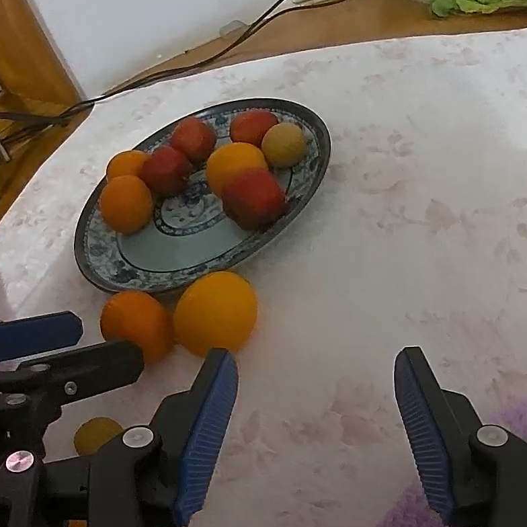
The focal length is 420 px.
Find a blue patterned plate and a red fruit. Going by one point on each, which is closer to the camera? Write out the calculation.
Blue patterned plate: pixel (188, 240), depth ≈ 23.0 cm
Red fruit: pixel (255, 198), depth ≈ 20.1 cm
Depths: 20.1 < 23.0
Closer to the camera: red fruit
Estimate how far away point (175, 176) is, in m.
0.25
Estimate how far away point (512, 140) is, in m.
0.22
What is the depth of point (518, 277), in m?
0.17
